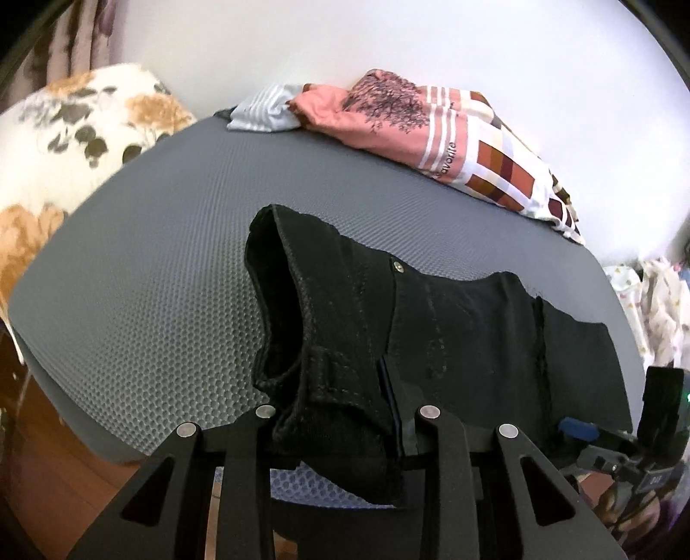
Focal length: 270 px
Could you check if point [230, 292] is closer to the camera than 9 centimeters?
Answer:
no
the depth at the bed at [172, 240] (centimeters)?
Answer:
about 22.8 centimeters
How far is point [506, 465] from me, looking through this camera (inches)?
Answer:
about 1.9 inches
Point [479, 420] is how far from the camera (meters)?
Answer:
about 0.170 meters
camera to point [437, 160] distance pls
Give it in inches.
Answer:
about 16.4 inches
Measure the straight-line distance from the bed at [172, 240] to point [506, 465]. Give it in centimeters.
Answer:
about 30.1 centimeters
